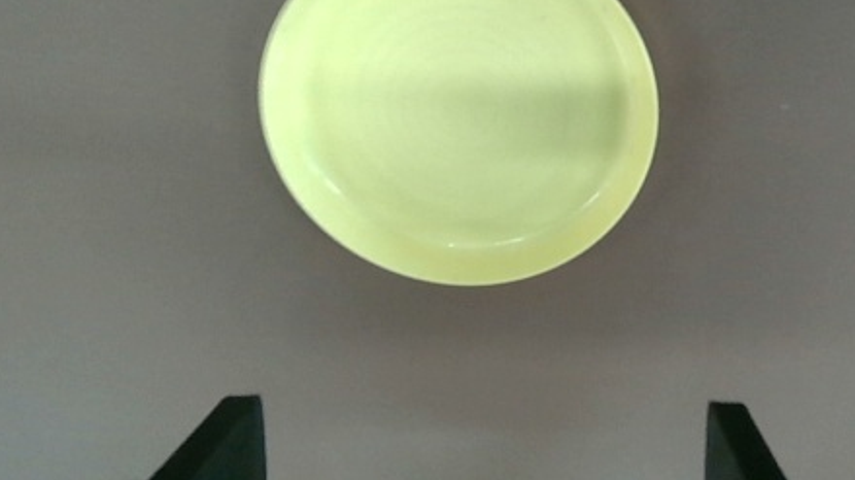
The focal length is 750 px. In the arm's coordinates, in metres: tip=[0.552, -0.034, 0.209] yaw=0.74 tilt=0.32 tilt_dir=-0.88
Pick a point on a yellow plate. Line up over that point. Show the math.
Yellow plate: at (461, 90)
Going straight down, the gripper lands at: (519, 77)
Error right in the picture ≈ -0.028 m
Error up in the picture ≈ -0.007 m
Picture right, in the arm's axes = (cos(yaw), sin(yaw)) = (cos(0.74), sin(0.74)) = (0.738, 0.674)
Picture up, in the arm's axes = (-sin(yaw), cos(yaw)) = (-0.674, 0.738)
Move = error right × picture right + error up × picture up = -0.028 × (0.738, 0.674) + (-0.007) × (-0.674, 0.738) = (-0.016, -0.024) m
Goal = tip + move = (0.552, -0.034) + (-0.016, -0.024) = (0.536, -0.058) m
Length of the move = √((-0.016)² + (-0.024)²) = 0.029 m
Lined up to begin with (within 0.02 m)? 0.029 ≥ 0.02, so no
